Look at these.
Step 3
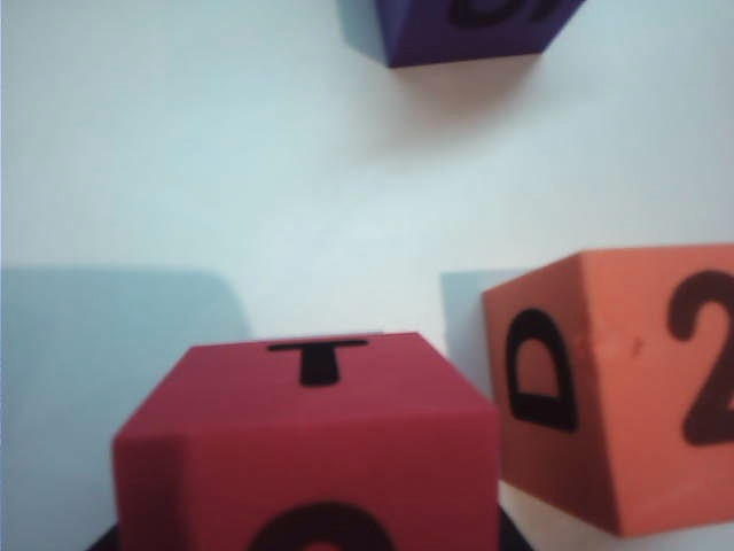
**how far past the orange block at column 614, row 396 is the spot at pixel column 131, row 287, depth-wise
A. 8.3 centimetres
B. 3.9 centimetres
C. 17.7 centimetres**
B

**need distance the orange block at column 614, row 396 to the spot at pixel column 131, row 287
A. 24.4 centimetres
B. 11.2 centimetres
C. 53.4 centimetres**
B

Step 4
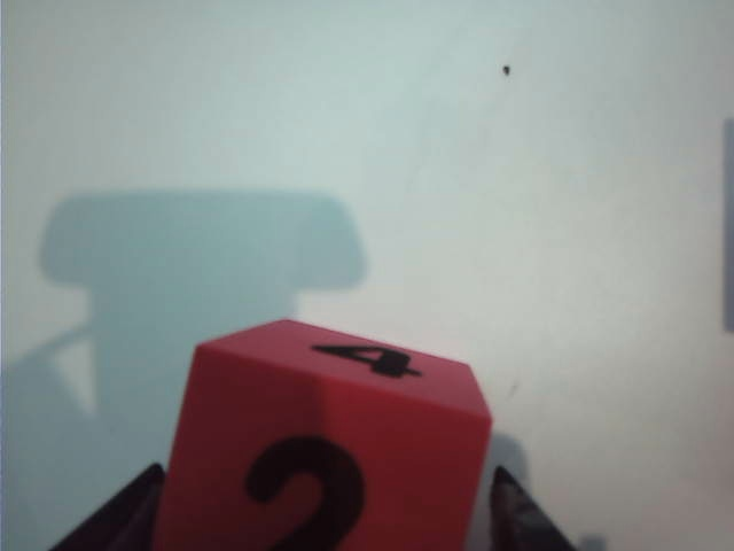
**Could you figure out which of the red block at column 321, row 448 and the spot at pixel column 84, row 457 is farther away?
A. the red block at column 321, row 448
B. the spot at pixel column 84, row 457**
B

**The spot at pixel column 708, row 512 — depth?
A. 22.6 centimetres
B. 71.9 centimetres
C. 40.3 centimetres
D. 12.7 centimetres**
D

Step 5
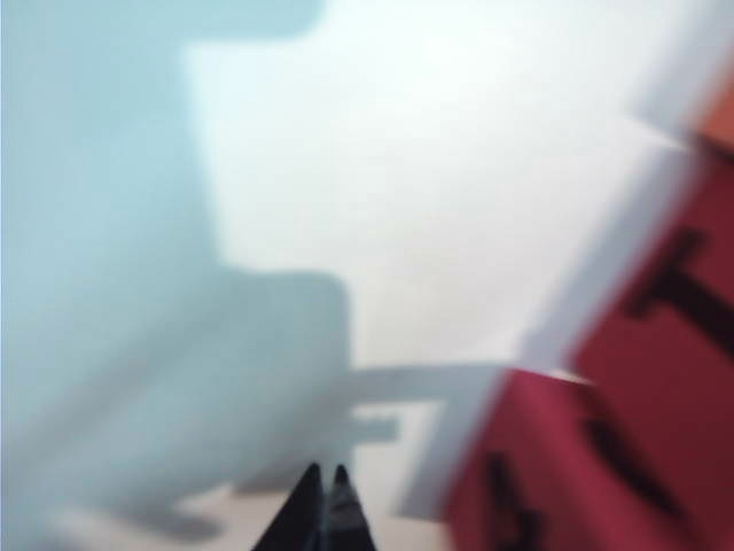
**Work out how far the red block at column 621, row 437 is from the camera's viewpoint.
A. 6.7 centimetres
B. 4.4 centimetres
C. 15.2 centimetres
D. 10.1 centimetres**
D

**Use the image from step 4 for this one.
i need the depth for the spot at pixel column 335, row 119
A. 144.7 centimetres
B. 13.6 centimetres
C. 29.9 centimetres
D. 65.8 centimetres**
B

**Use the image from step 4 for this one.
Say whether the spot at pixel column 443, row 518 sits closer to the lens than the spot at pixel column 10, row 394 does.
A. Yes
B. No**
A

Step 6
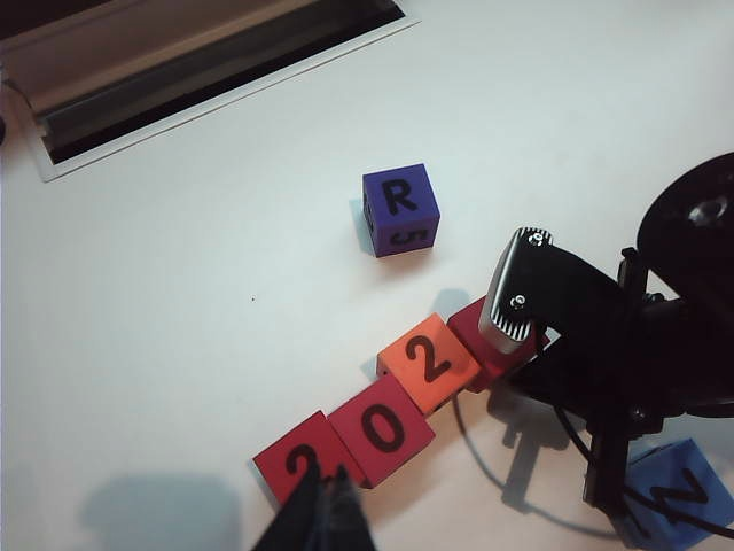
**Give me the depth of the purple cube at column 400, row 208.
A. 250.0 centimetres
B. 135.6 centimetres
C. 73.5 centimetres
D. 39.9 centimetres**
D

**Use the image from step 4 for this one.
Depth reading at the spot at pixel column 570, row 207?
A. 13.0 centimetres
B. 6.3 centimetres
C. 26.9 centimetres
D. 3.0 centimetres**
A

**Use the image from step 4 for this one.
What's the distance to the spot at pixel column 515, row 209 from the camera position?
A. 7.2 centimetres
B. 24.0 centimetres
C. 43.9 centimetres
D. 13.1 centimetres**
D

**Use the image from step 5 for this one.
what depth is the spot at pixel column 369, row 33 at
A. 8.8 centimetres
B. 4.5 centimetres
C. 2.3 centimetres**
A

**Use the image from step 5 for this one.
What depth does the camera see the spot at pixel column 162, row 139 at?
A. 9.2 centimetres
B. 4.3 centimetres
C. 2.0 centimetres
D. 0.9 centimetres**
A

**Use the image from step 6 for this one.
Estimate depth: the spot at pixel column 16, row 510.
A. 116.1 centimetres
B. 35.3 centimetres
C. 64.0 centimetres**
B

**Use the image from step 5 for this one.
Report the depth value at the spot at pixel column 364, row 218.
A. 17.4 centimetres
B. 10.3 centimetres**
B

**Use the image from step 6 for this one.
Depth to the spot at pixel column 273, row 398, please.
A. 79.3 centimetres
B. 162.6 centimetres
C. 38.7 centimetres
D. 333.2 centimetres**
C

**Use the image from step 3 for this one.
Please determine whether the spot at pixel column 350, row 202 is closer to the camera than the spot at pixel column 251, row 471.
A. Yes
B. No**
B

